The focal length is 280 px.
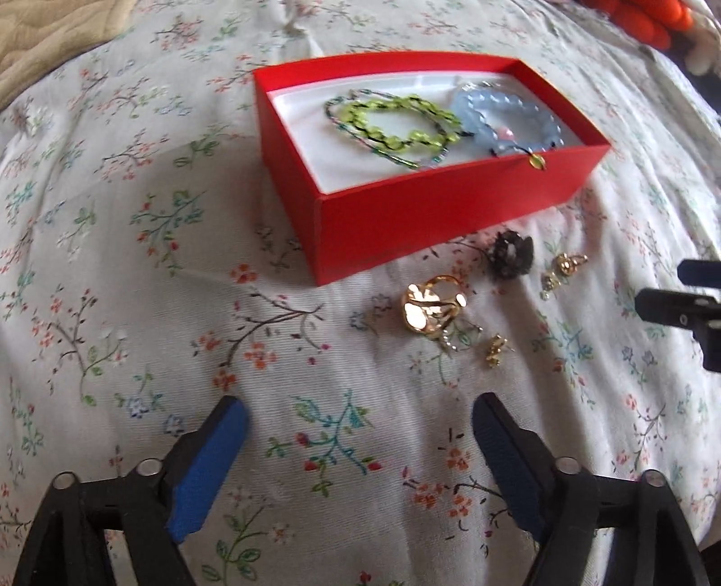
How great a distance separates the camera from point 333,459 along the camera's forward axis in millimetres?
115

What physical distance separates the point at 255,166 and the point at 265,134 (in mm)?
26

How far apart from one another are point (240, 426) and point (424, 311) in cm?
8.7

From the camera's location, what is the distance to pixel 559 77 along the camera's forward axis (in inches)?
9.84

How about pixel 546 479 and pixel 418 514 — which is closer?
pixel 546 479

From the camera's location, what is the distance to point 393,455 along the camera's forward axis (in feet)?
0.388

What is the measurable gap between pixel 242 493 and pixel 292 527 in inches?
0.91

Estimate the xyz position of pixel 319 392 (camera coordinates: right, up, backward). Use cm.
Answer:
(-1.6, -3.5, -12.5)

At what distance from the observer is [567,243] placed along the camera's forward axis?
168 millimetres

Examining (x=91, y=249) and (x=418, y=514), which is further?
(x=91, y=249)

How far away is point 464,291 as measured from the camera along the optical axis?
149 millimetres

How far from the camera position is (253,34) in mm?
225

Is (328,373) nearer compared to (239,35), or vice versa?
(328,373)

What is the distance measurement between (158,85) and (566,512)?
334 millimetres

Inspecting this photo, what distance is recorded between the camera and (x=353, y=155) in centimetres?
12.9

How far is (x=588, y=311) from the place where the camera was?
0.510 feet

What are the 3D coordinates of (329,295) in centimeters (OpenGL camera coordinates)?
(-1.4, 0.3, -14.1)

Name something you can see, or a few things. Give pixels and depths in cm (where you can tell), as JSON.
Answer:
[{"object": "green bead bracelet", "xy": [397, 121]}, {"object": "blue bead bracelet", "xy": [509, 121]}, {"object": "black clip", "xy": [511, 254], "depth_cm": 14.6}, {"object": "gold earring", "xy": [563, 266], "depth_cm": 16.2}, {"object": "small gold stud", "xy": [495, 349], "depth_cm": 14.0}, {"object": "red box", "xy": [428, 216], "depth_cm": 12.8}]
